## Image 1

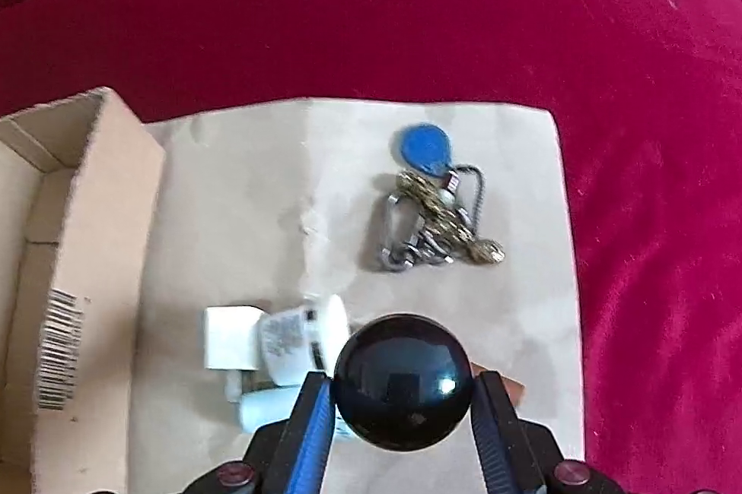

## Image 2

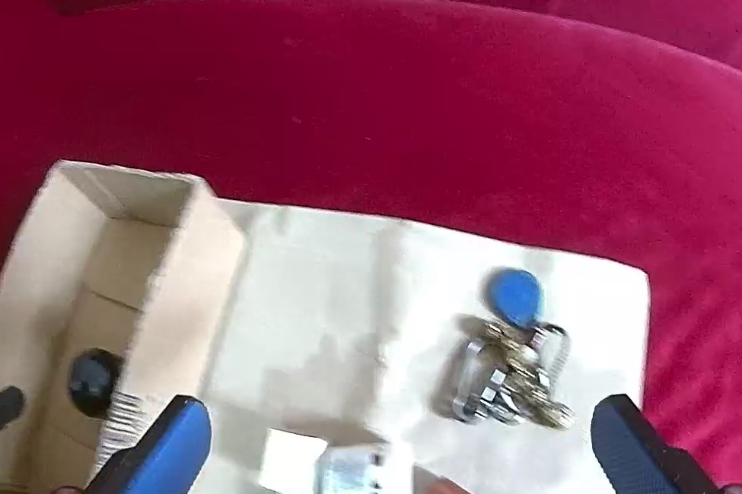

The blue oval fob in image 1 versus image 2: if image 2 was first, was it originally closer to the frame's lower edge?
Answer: yes
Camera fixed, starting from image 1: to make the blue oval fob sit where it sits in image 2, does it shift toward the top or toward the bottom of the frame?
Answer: toward the bottom
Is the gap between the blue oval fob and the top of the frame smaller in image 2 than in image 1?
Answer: no
